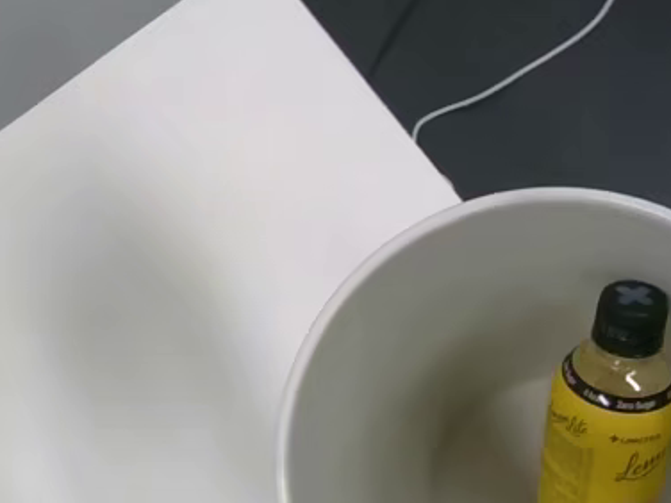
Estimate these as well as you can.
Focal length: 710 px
From this photo, how wide is the black cap, in centimeters? Number only.
Answer:
2.8
Between the black cap @ 623,320 and the bottle @ 613,423, how far is it, in centimeters? Number only.
Answer:
4.5
Please tell me the depth of the bottle as seen from the camera. Use centimeters. Number only.
Answer:
30.1
